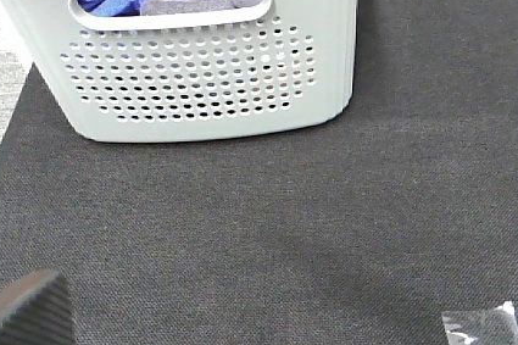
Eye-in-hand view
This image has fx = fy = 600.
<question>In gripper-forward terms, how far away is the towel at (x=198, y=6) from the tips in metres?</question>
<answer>~0.279m</answer>
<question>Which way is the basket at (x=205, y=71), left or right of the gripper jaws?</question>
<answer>left</answer>
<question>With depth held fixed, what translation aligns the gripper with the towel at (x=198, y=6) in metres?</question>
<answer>left by 0.066m / up by 0.025m</answer>
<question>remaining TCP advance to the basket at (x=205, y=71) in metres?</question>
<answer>~0.307m</answer>
